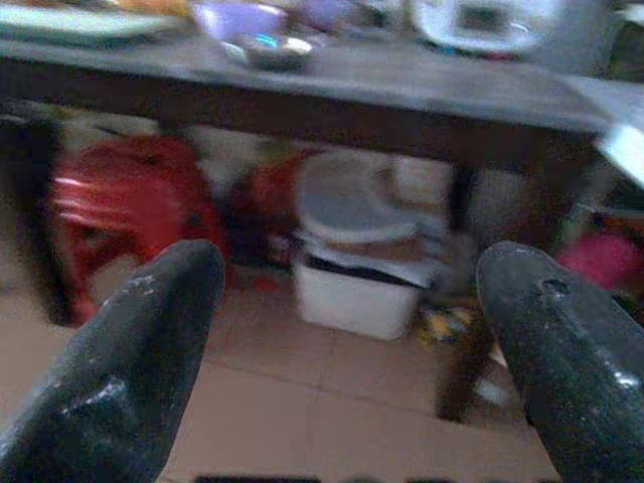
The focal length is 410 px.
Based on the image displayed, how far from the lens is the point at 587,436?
2.42 inches

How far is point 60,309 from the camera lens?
41.05 inches

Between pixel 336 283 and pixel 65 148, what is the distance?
30.02 inches

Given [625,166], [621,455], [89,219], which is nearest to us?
[621,455]

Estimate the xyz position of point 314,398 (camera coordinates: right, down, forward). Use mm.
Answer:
(-21, 370, 959)

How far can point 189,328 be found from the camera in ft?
0.25

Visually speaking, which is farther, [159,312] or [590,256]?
[590,256]

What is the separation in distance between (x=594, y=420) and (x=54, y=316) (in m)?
1.25

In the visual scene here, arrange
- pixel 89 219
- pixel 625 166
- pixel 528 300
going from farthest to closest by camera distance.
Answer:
1. pixel 89 219
2. pixel 625 166
3. pixel 528 300

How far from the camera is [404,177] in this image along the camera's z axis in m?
1.13

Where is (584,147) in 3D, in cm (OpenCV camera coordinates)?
(34.5, -12.3, 54.1)

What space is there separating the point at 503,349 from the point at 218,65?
0.61 m

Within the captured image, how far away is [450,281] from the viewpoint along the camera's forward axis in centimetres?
103.3

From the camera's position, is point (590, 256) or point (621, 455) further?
point (590, 256)

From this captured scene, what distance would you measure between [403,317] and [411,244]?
7.36 inches

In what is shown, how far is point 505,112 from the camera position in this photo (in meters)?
0.53

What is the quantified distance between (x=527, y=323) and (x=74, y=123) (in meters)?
1.23

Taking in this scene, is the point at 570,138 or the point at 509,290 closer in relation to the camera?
the point at 509,290

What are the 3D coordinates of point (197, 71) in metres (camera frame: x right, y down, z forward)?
(-0.178, -0.239, 0.581)

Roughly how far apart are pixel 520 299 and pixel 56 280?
1165 mm

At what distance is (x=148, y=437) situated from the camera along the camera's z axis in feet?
0.21

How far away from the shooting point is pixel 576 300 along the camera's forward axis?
0.231 feet

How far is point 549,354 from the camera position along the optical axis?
70 mm
